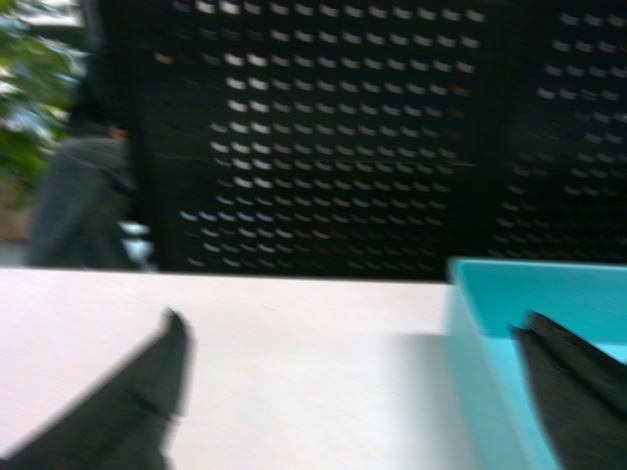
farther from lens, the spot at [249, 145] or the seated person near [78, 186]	the seated person near [78, 186]
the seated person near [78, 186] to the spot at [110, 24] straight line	61.4 cm
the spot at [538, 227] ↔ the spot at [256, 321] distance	62.4 cm
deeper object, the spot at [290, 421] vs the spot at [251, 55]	the spot at [251, 55]
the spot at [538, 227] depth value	79.9 cm
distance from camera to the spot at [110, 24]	59.5 cm
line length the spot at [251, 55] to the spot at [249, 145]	14.6 cm
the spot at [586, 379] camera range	7.8 cm
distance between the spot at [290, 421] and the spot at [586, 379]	31.1 cm
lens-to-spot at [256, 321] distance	45.9 cm
